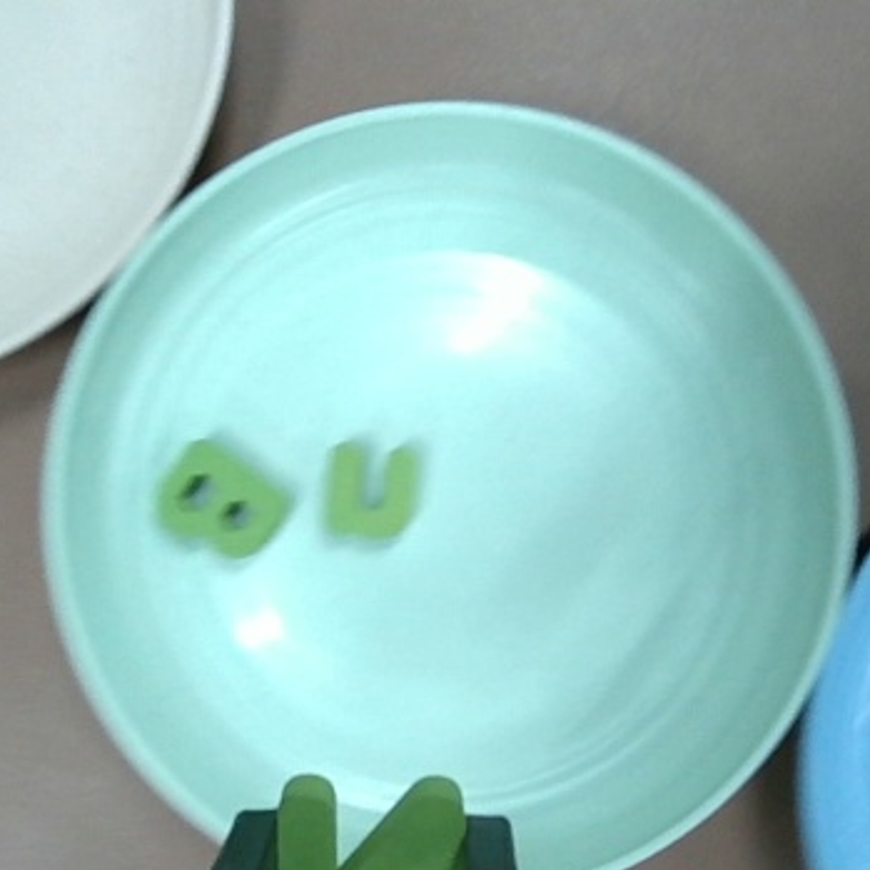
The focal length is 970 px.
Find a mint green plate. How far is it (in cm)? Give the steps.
Position in the image: (492, 290)
Endpoints: (55, 413), (849, 564)
Size in pixels = sqrt((849 - 55)**2 + (564 - 413)**2) = 808 px
Actual size ~ 19.6 cm
Distance = focal length * actual size / size in pixels = 970 * 19.6 / 808 = 23.5 cm
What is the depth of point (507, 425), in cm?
25.8
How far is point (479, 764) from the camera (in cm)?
25.6
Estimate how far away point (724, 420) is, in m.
0.26
